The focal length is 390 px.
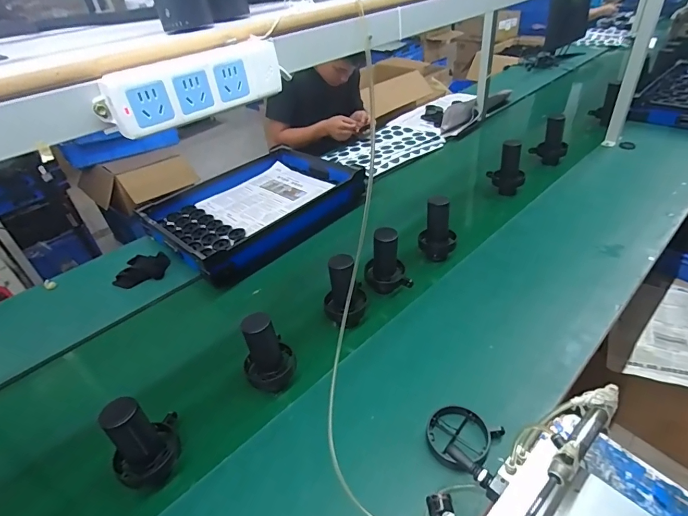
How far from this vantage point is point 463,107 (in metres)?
1.78

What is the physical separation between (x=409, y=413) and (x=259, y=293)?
502 millimetres

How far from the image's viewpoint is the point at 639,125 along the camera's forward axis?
61.55 inches

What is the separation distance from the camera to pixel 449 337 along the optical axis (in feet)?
2.60

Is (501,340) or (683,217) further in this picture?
(683,217)

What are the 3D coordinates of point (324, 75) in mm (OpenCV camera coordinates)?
(-79, -762, 1635)

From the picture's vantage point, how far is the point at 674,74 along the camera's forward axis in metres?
1.86

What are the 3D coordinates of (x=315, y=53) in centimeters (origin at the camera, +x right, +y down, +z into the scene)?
(-3.6, -25.7, 49.4)

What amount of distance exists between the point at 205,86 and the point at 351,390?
0.55 m

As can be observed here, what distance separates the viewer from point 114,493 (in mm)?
659

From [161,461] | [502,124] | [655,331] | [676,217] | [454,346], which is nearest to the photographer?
[161,461]

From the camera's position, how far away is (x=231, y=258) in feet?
3.43

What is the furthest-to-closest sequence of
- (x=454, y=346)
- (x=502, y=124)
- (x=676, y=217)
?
(x=502, y=124) > (x=676, y=217) > (x=454, y=346)

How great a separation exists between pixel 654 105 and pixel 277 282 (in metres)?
1.70

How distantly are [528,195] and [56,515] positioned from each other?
1.60 m

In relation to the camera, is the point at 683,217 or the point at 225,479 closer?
the point at 225,479

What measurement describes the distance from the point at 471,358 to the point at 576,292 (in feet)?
1.03

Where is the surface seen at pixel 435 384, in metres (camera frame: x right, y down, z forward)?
(0.169, 0.232, 0.720)

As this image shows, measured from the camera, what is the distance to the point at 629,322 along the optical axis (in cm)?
123.7

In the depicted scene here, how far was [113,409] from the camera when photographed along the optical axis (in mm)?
593

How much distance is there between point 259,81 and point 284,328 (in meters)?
0.61

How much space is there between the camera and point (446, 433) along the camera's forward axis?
656 mm

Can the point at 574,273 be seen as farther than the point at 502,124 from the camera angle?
No
